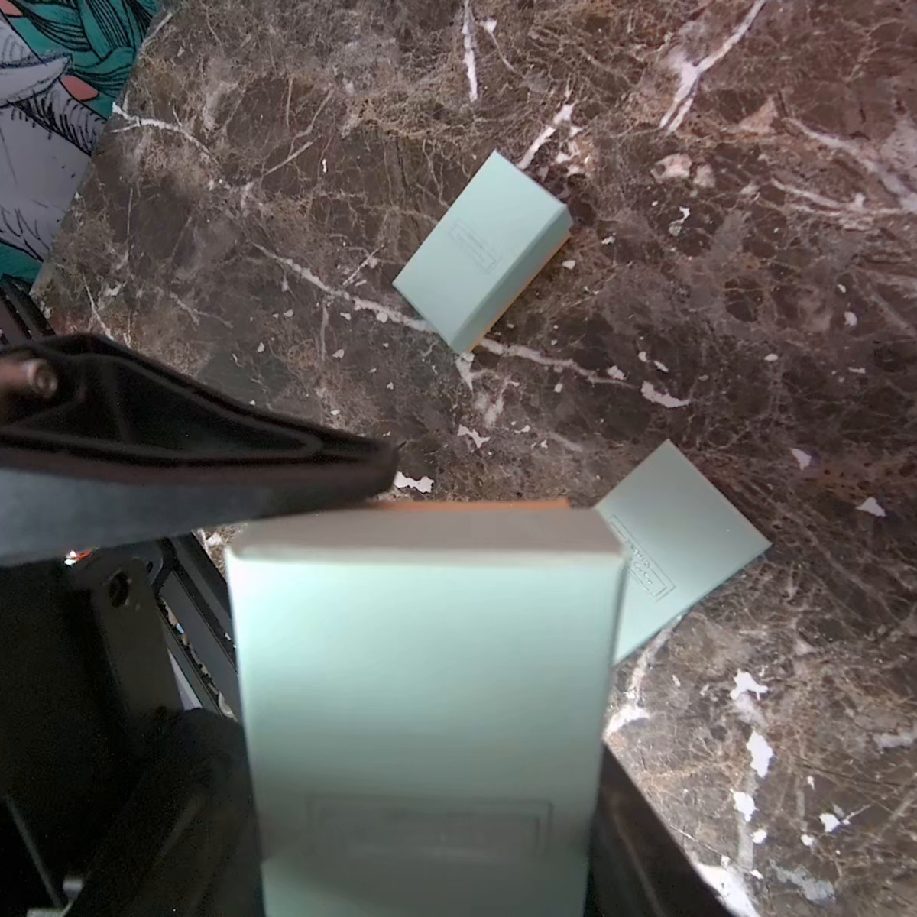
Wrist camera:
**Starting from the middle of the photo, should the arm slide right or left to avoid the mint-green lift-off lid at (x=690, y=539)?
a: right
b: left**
b

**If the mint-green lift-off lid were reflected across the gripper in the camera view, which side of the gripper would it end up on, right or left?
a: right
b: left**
b

